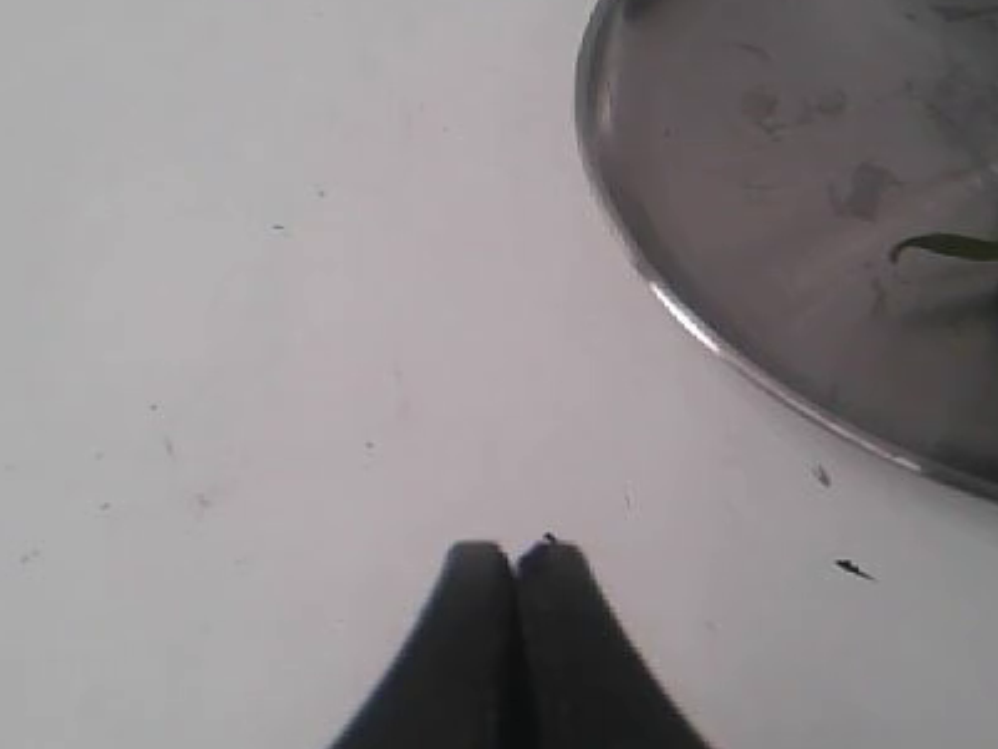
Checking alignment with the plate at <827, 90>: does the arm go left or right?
right

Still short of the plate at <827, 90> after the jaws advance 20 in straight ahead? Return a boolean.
false

